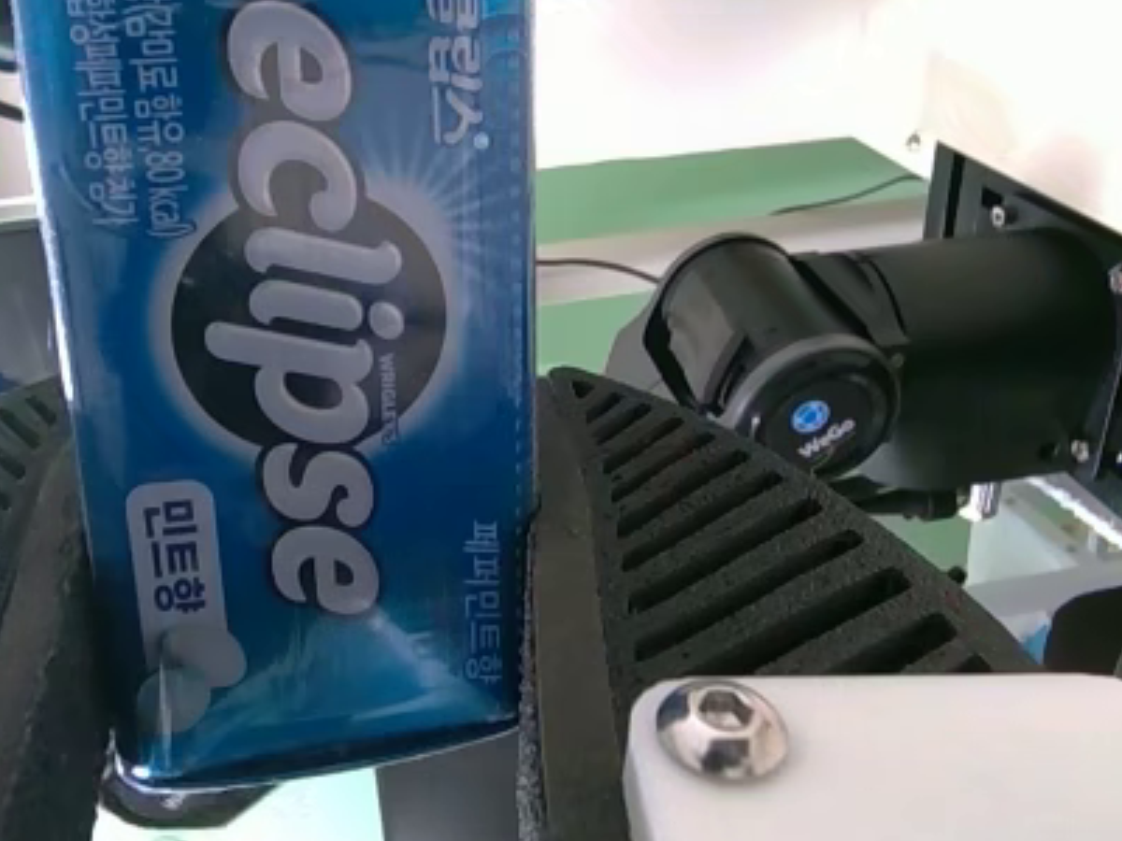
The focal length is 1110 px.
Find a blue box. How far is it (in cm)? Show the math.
Pixel: (279, 26)
Endpoints: (60, 315), (528, 302)
Size in the image = sqrt((528 - 60)^2 + (315 - 302)^2) = 468 px
True size ≈ 3.5 cm
Distance from the camera = focal length * true size / size in the image = 1110 * 3.5 / 468 = 8.3 cm
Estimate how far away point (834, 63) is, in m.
0.803
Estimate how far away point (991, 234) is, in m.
0.441
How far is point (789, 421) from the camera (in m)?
0.394
